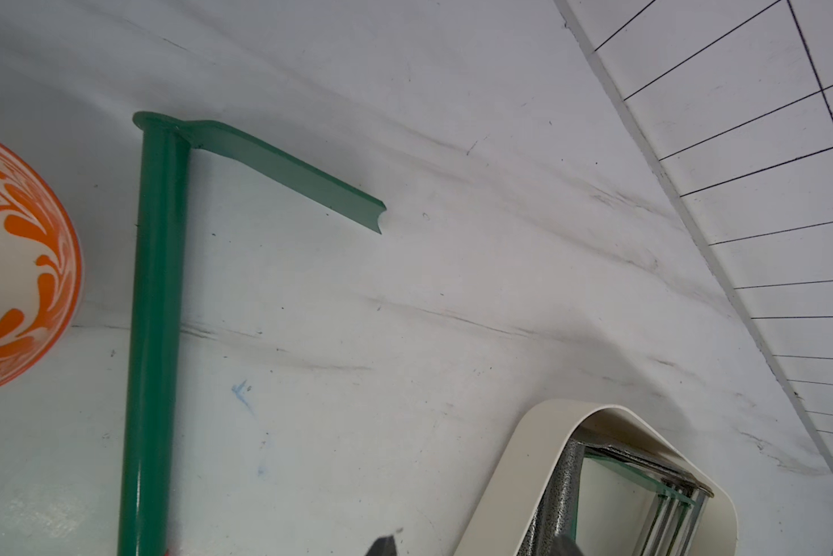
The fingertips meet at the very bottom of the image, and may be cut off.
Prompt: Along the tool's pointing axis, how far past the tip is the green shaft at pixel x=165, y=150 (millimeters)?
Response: 164 millimeters.

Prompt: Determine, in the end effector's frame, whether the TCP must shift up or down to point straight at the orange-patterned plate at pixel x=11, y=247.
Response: Up.

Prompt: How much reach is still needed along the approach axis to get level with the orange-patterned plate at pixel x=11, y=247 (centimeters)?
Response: 12.5 centimeters.

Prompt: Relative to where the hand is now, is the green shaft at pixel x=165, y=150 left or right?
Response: Left.

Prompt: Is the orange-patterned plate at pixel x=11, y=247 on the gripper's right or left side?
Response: Left.

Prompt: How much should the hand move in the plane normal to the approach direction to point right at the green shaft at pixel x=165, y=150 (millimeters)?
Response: Left by 158 millimeters, up by 78 millimeters.

